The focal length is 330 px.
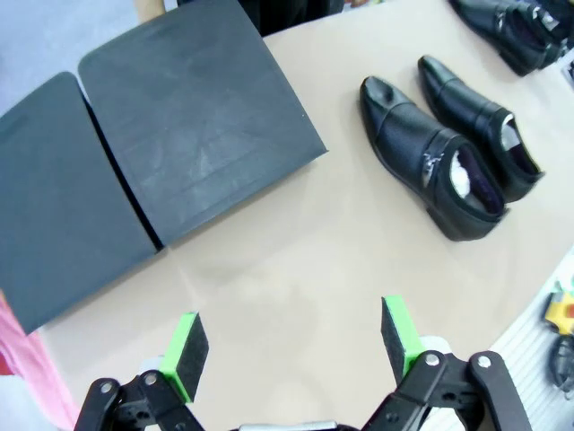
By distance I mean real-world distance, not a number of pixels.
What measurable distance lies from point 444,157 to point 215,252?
0.983 ft

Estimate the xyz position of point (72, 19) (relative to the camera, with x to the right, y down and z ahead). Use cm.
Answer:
(-143.5, -133.8, 149.9)

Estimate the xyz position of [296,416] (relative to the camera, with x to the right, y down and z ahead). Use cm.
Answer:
(0.9, 24.7, 36.4)

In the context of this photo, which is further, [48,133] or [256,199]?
[256,199]

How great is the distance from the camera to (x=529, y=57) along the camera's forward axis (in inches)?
18.45

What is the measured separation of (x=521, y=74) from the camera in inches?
20.26

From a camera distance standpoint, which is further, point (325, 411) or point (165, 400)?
point (325, 411)

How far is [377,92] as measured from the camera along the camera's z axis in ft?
1.384

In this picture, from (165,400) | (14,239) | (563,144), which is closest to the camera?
(165,400)

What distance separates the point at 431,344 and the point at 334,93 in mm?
422

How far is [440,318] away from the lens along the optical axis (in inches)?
16.09

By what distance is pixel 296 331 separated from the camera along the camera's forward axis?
385mm

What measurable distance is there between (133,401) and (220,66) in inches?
13.48

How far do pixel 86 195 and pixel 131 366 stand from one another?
0.218m

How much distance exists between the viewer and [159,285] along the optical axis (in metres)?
0.376

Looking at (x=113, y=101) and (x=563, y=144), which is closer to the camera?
(x=113, y=101)

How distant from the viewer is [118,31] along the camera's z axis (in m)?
1.510

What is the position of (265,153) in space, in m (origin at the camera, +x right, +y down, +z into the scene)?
(-0.026, -0.074, 0.352)

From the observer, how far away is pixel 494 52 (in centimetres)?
52.5

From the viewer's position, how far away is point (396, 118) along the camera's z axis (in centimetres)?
39.7

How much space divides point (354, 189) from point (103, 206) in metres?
0.311

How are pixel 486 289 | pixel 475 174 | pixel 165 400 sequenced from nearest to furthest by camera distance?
pixel 165 400
pixel 475 174
pixel 486 289

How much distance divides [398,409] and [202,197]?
0.299m
